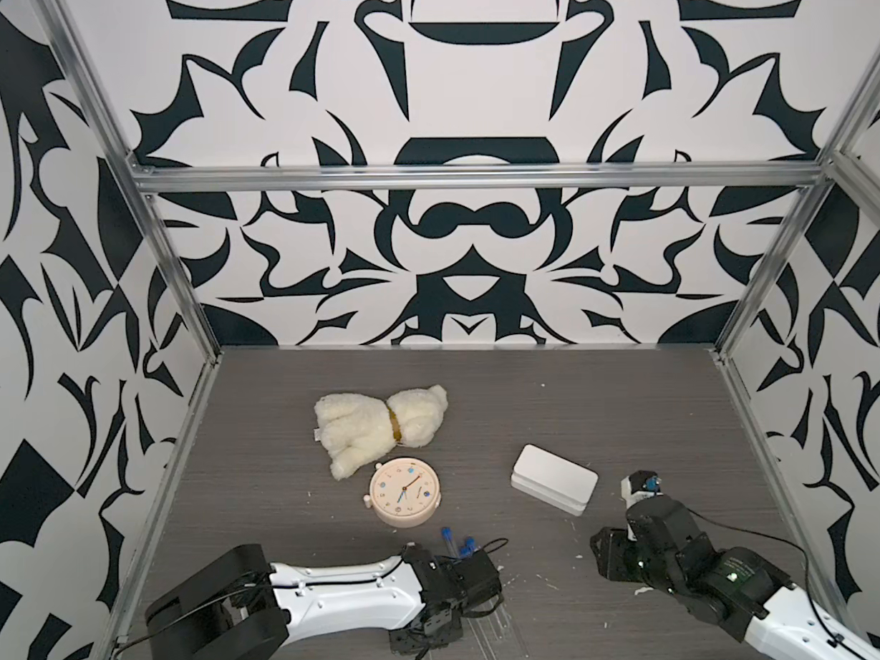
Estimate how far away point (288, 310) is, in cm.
119.0
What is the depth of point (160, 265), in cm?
106.8
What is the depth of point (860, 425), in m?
0.880
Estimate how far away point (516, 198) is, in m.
1.002
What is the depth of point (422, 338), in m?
1.266
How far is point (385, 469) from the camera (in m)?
0.997
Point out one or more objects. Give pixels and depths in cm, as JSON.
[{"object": "cream plush dog toy", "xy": [354, 429], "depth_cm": 96.5}]
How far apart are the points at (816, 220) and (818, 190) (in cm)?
5.5
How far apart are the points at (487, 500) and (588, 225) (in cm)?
56.0
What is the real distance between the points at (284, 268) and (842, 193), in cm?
100.4
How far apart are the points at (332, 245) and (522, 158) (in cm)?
39.5
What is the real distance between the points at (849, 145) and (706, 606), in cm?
81.9
